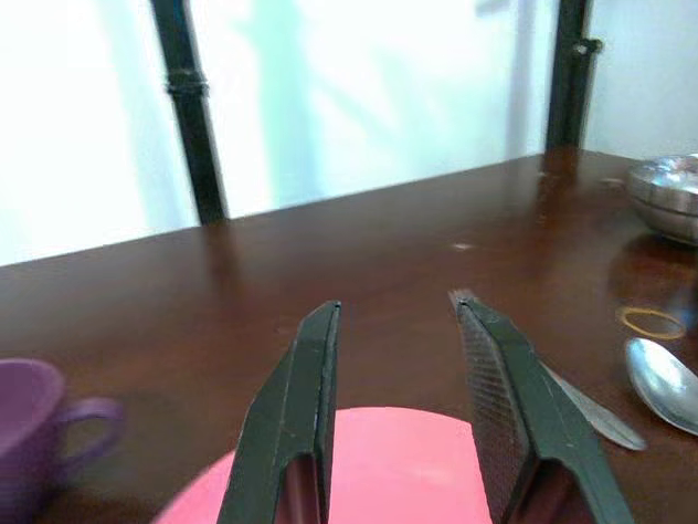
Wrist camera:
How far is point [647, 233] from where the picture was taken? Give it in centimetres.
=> Looks like 46 cm.
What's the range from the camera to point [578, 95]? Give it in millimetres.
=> That's 941 mm.
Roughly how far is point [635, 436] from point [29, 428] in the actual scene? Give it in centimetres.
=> Best guess: 30 cm.
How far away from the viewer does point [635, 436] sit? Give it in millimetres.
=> I'd estimate 243 mm.
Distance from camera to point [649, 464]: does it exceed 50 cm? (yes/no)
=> No
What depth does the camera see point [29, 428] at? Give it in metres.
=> Roughly 0.20 m from the viewpoint.
